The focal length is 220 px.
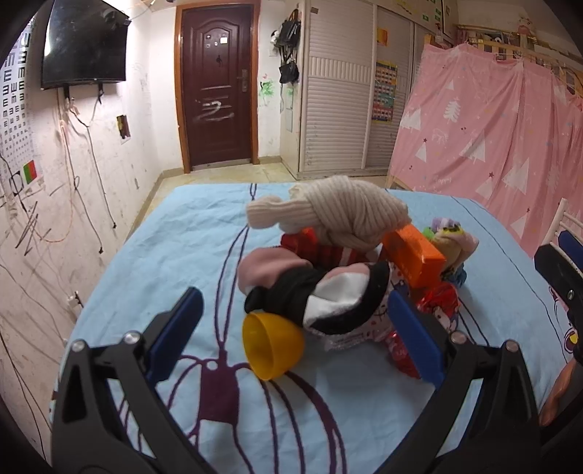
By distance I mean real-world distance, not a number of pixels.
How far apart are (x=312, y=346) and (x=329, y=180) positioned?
0.120 m

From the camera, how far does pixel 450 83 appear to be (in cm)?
107.9

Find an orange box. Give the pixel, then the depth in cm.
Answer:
[414,252], 15.2 cm

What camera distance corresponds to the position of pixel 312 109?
1.848m

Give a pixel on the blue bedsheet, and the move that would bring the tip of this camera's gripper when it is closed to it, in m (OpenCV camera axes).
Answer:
(182,226), offset (-0.133, -0.039, 0.113)

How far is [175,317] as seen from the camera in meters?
0.079

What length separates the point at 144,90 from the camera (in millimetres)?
1524

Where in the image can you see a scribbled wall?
[44, 219]

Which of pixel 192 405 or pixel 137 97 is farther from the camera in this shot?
pixel 137 97

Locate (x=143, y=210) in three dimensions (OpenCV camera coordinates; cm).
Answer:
(-131.9, -16.9, 163.8)

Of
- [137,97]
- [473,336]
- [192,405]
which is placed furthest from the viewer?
[137,97]

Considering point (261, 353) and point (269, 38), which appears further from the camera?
point (269, 38)

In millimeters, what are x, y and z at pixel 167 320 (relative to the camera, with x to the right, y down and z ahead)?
(-51, 36, 75)

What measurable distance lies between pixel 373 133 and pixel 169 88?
2.282 m

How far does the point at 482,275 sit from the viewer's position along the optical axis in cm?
19.2

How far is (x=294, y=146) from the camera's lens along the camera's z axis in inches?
82.87

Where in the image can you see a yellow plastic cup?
[272,345]

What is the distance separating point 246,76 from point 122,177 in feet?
5.489

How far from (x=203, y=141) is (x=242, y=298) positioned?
258.0 cm

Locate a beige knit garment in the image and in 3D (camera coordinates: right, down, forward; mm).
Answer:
[343, 212], at (34, -13, 158)

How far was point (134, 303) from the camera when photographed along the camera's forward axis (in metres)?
0.149

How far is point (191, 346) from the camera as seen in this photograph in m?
0.130
